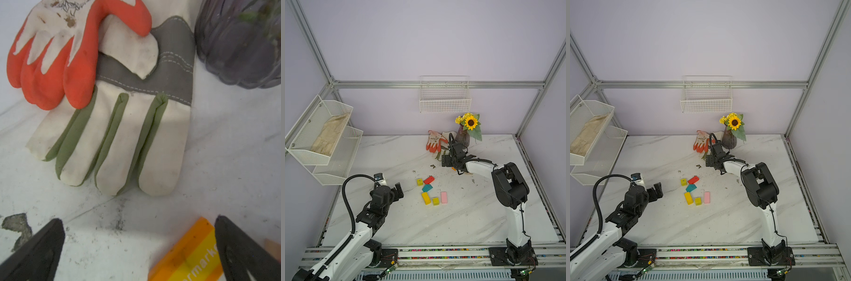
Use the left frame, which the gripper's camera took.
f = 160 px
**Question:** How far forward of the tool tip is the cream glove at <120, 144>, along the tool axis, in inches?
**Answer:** around 2.3 in

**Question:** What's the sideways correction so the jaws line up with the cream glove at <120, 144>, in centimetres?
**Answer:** left by 1.2 cm

